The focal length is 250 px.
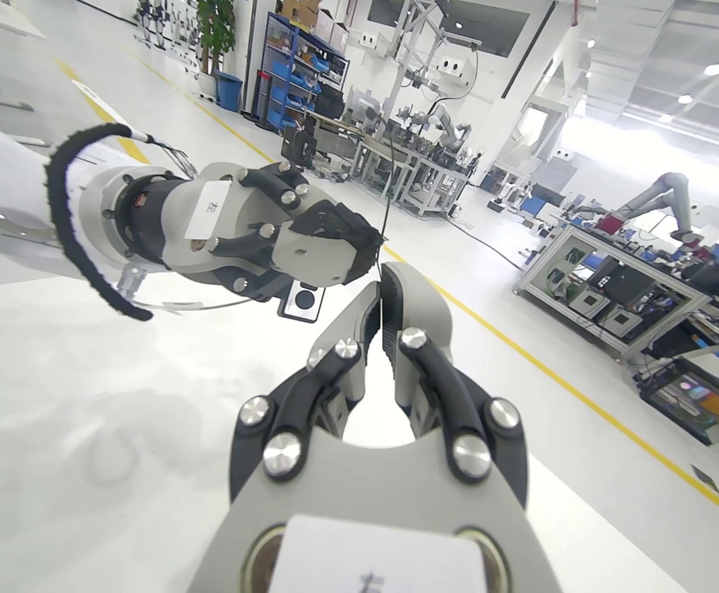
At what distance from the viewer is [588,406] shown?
1.790 meters

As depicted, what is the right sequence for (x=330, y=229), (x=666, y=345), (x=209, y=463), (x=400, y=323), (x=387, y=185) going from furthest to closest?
(x=387, y=185) > (x=666, y=345) > (x=209, y=463) > (x=330, y=229) > (x=400, y=323)

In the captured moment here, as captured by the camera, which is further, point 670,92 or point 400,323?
point 670,92

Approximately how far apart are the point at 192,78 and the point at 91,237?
6259mm

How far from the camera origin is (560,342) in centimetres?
242.0

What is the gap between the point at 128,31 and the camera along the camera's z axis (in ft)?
14.186

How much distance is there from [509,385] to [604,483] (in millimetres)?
591

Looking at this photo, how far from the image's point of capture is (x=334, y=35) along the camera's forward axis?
4.001 meters

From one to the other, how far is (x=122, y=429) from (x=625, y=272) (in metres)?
3.618

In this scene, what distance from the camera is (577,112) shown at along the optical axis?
16.887 ft

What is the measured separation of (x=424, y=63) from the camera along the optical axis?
12.616 feet

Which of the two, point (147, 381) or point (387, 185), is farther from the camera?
point (387, 185)

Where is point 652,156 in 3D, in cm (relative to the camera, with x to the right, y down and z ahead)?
(482.1, -214.8, 443.7)

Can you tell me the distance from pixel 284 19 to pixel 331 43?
75.7cm

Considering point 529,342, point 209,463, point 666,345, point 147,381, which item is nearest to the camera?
point 209,463

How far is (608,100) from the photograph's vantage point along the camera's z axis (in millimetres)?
4796

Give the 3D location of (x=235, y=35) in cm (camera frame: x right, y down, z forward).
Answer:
(-224.0, -371.7, 384.0)

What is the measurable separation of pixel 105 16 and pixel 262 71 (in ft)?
10.718

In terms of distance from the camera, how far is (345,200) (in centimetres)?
320.2

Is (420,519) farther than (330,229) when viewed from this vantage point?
No

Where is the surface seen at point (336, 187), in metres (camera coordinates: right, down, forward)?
(-0.627, -1.273, 3.527)

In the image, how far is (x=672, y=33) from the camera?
329.1 cm

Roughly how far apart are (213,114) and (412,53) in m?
3.058
